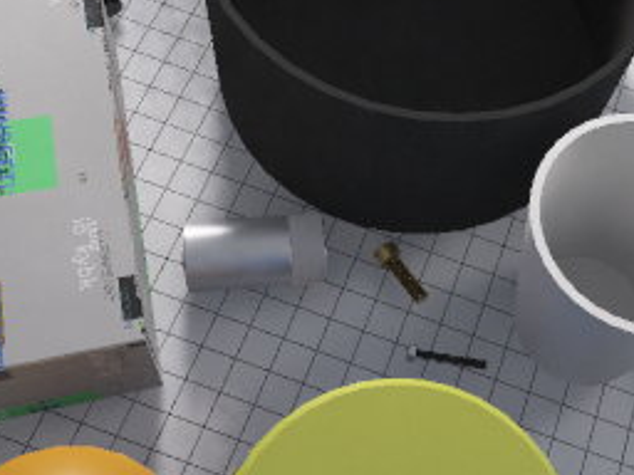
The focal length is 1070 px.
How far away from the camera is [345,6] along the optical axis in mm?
460

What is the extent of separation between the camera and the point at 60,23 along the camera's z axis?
0.396 meters

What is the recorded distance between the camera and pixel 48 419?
39.3 centimetres

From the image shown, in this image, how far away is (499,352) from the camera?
403 millimetres

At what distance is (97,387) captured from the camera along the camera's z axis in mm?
381

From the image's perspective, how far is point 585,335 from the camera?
33.2 cm
